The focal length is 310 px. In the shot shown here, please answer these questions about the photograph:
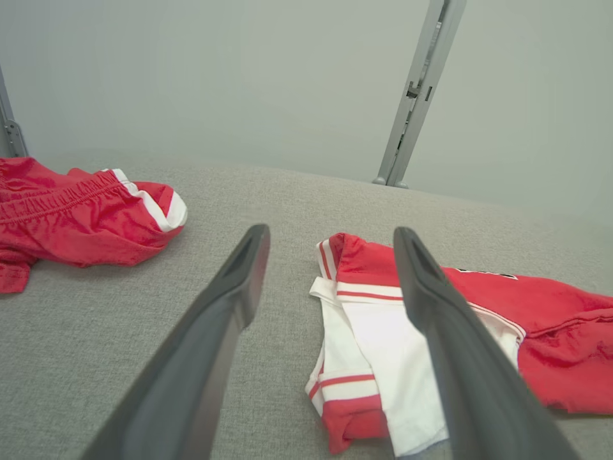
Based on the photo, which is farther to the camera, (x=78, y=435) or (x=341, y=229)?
(x=341, y=229)

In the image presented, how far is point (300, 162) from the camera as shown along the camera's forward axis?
863 millimetres

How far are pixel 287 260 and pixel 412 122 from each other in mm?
643

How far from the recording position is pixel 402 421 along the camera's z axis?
0.601ft

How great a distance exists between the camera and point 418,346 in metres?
0.231

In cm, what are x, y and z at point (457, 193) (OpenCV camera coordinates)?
(44.6, -10.9, 89.4)

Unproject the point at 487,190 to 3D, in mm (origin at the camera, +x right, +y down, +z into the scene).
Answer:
(534, -118, 884)

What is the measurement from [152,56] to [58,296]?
680mm

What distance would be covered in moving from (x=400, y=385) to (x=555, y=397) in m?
0.123

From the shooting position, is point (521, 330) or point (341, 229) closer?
point (521, 330)

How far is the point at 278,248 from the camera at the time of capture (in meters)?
0.325

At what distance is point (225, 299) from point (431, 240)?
1.168 feet

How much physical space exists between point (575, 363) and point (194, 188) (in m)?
0.439

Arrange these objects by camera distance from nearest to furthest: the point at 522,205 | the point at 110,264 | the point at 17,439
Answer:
the point at 17,439
the point at 110,264
the point at 522,205

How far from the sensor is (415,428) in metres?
0.182

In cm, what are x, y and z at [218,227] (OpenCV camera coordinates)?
(-9.4, -0.4, 34.1)

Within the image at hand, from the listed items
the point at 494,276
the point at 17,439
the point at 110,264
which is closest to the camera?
the point at 17,439

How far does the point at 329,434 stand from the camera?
7.39 inches

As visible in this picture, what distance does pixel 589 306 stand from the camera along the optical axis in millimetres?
313

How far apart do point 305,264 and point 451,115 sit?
68.1cm

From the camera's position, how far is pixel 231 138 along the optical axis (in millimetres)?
831

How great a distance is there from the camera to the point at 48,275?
0.260m

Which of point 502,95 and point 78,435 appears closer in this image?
point 78,435
